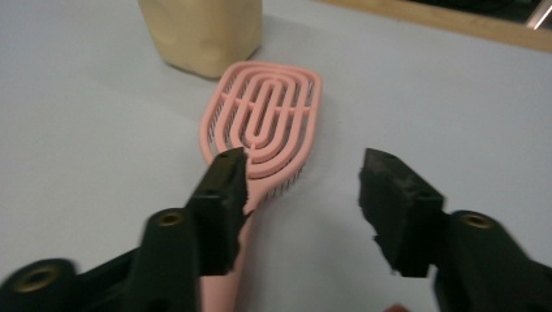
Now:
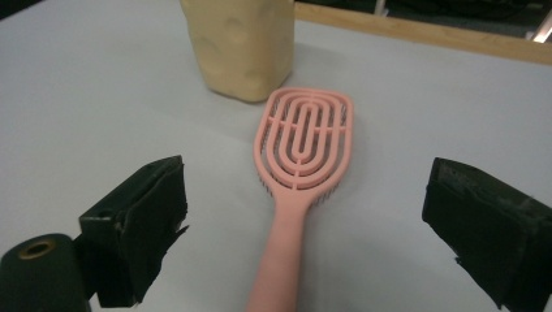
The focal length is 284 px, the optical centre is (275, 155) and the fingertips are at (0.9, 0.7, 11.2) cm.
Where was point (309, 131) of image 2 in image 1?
[268, 112]
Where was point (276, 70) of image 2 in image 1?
[239, 42]
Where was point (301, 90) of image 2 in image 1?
[264, 65]
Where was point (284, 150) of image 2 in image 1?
[236, 132]
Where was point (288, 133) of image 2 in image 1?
[243, 113]
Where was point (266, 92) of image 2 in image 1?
[225, 67]
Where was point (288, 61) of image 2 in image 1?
[254, 33]
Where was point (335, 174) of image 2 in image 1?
[293, 162]
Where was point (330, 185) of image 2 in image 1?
[286, 173]
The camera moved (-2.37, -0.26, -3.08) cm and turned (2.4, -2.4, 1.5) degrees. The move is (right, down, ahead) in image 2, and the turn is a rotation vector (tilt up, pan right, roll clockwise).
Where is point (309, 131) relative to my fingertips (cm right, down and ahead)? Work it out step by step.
In image 1: (268, 112)
Lens distortion: small
With the camera's turn undone = (268, 112) rotated by (-2.4, 2.4, -1.5) degrees = (279, 124)
Disparity in x = 279 - 309 = -30 px
Pixels from centre = 279 - 275 = 4 px
Depth = (focal length * move right - pixels from centre * move ahead) / disparity = (284 * (-2.37) - 4 * (-3.08)) / (-30) = (-673.08 - (-12.32)) / (-30) = -660.76 / (-30) = 22.0 cm
Right of the camera = (x - centre x) * depth / focal length = (309 - 275) * 22.0 / 284 = 2.6 cm
Down from the camera = (y - centre y) * depth / focal length = (131 - 155) * 22.0 / 284 = -1.9 cm
Offset = (right, down, depth) - fingertips = (2.6, -1.9, 22.0) - (0.9, 0.7, 11.2) = (1.7, -2.6, 10.8) cm
Is that point where the fingertips would close? no
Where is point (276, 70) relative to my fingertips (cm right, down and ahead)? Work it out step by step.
In image 1: (239, 42)
Lens distortion: small
With the camera's turn undone = (239, 42) rotated by (-2.4, 2.4, -1.5) degrees = (249, 57)
Disparity in x = 249 - 276 = -27 px
Pixels from centre = 249 - 275 = -26 px
Depth = (focal length * move right - pixels from centre * move ahead) / disparity = (284 * (-2.37) - (-26) * (-3.08)) / (-27) = (-673.08 - 80.08) / (-27) = -753.16 / (-27) = 27.9 cm
Right of the camera = (x - centre x) * depth / focal length = (276 - 275) * 27.9 / 284 = 0.1 cm
Down from the camera = (y - centre y) * depth / focal length = (70 - 155) * 27.9 / 284 = -8.4 cm
Offset = (right, down, depth) - fingertips = (0.1, -8.4, 27.9) - (0.9, 0.7, 11.2) = (-0.8, -9.1, 16.7) cm
Is that point where the fingertips would close? no
